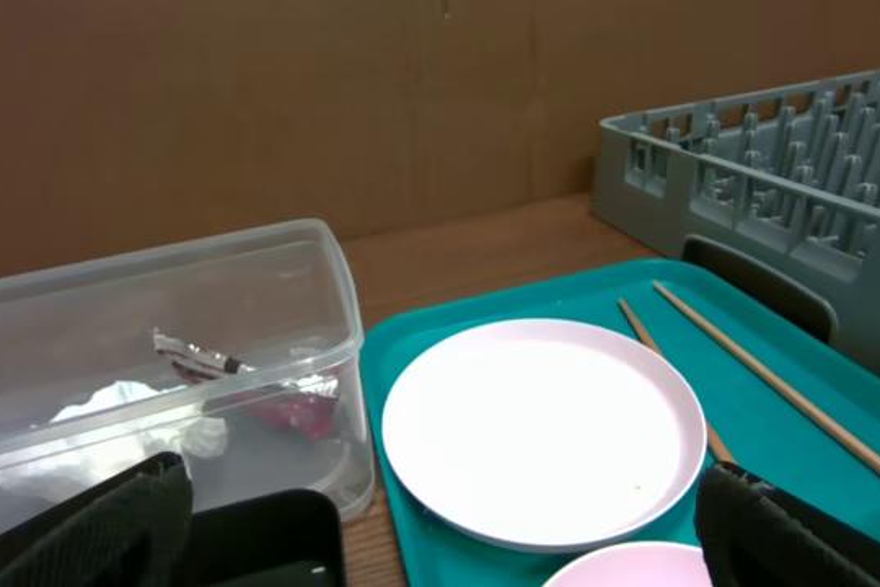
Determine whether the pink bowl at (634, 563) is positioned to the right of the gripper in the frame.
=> Yes.
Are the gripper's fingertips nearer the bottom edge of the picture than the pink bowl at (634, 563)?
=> No.
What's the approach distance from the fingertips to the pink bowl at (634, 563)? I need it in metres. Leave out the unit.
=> 0.066
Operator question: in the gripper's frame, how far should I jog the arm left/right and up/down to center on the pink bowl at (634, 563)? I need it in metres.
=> 0.073 to the right, 0.110 down
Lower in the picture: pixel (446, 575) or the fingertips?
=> Pixel (446, 575).
